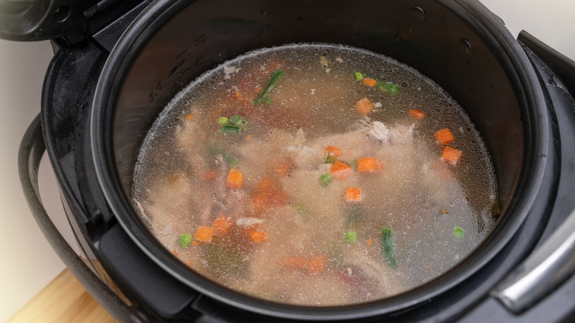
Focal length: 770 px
Find the distance between the soup and the camera. I need it in cm. Leave out the unit. -> 45.5
Calculate the distance from the green herb piece at <388, 246> to the surface at <554, 69>. I need it in cm. Leave out the unit. -> 13.2
Depth check: is the surface at <344, 94> in front of the surface at <554, 69> from the camera's point of view? (Y/N) -> N
camera to the surface at <340, 158> distance pls
I need it in cm. Leave out the unit. -> 46.4
